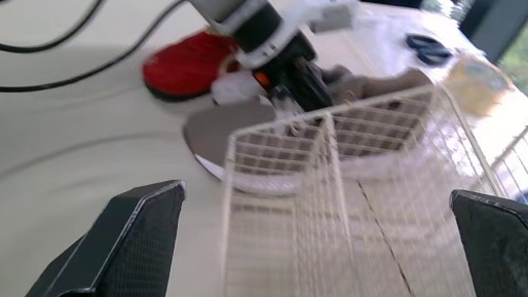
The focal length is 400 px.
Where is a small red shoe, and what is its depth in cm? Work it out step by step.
Position in the image: (182, 72)
Opposite edges: (180, 42), (204, 93)
Size in the image = √((204 − 180)² + (93 − 42)²) = 56 px
Actual size ≈ 5.8 cm
Distance from the camera = focal length × actual size / size in the image = 400 × 5.8 / 56 = 41.4 cm
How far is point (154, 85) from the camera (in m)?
0.409
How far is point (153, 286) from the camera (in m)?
0.079
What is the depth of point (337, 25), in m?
0.352
